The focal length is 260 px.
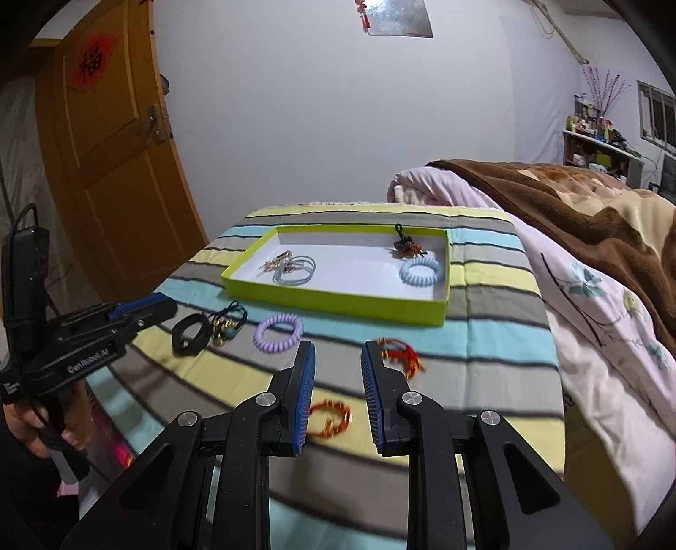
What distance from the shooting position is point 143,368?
0.247 metres

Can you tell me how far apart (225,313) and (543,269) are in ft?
1.676

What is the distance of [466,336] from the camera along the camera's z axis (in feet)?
0.734

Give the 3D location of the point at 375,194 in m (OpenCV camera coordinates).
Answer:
(0.228, -0.520, 1.436)

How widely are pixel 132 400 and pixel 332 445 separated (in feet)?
0.756

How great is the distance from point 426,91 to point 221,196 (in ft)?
4.290

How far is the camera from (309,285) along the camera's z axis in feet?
1.076

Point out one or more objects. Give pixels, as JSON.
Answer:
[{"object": "black ring", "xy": [190, 334]}]

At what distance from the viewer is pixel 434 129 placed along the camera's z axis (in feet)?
4.048

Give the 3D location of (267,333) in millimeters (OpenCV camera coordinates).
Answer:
(-74, 54, 274)

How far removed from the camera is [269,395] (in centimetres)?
7.8

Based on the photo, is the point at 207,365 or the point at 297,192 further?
the point at 297,192

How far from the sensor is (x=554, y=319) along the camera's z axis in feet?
1.070

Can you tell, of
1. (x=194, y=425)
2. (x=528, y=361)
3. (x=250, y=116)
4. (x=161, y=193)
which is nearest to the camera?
(x=194, y=425)

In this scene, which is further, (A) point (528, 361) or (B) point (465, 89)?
(B) point (465, 89)

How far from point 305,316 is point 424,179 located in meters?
0.582

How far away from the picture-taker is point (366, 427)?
6.91 inches

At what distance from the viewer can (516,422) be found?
0.142 meters
